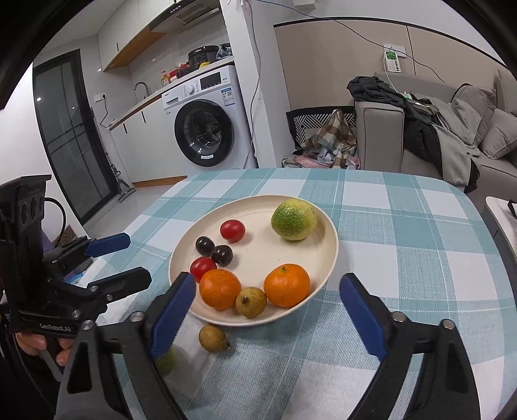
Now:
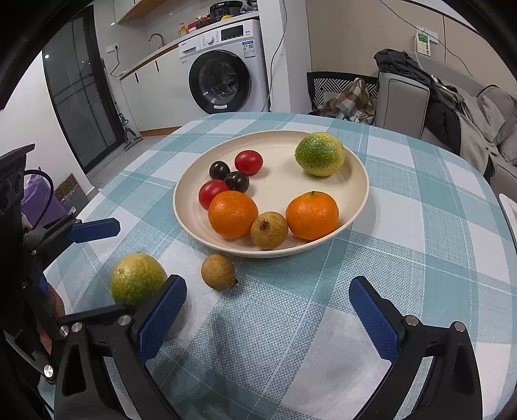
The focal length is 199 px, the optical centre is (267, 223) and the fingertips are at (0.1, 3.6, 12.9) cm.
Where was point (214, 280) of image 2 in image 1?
[210, 346]
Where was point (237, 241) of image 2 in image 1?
[226, 311]
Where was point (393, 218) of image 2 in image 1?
[366, 270]
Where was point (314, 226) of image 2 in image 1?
[287, 298]
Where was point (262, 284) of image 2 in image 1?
[250, 345]
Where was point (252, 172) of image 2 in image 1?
[237, 239]
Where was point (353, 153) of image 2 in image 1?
[324, 212]
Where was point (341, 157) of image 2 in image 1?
[312, 222]
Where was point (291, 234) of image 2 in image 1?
[270, 303]
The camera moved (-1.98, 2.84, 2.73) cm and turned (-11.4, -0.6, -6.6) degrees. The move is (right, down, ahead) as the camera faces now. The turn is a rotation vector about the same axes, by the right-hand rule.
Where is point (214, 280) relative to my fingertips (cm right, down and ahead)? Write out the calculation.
Match in image 1: (210, 346)
Lens distortion: too large to triangulate
Depth ~ 12.5 cm
Right of the camera ~ -3.5 cm
Down from the camera ~ 3.8 cm
Offset = (right, down, depth) - fingertips = (-3.5, 3.8, 12.5) - (0.1, 3.6, 12.9) = (-3.6, 0.2, -0.4) cm
Between the fingers? maybe
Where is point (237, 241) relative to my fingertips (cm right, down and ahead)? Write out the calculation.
Match in image 1: (226, 311)
Lens distortion: too large to triangulate
Depth ~ 15.9 cm
Right of the camera = (x - centre x) * depth / focal length = (237 - 267) * 15.9 / 199 = -2.4 cm
Down from the camera = (y - centre y) * depth / focal length = (241 - 223) * 15.9 / 199 = 1.4 cm
Offset = (right, down, depth) - fingertips = (-2.4, 1.4, 15.9) - (0.1, 3.6, 12.9) = (-2.5, -2.2, 3.0) cm
Between the fingers? no
